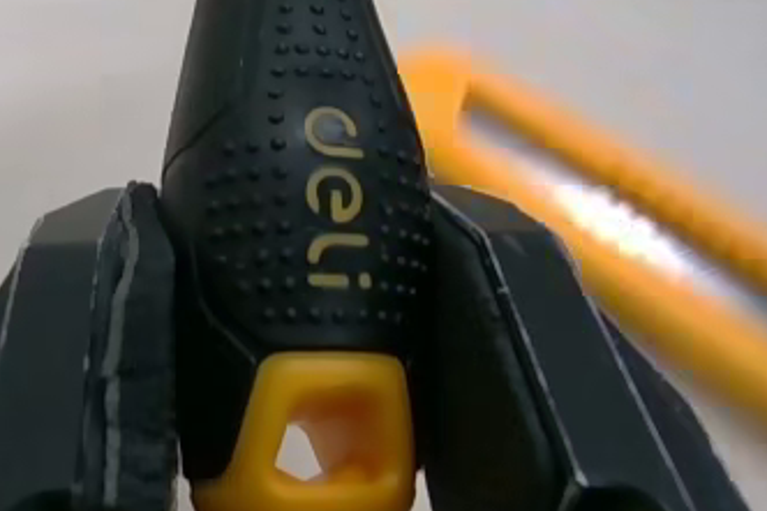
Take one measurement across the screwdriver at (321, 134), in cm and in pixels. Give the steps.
Actual size: about 2.3 cm
Edges: (169, 134), (416, 134)
Size in pixels = 416 - 169 = 247 px
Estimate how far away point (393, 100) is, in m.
0.083
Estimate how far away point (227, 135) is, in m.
0.080
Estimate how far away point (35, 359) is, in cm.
6.3
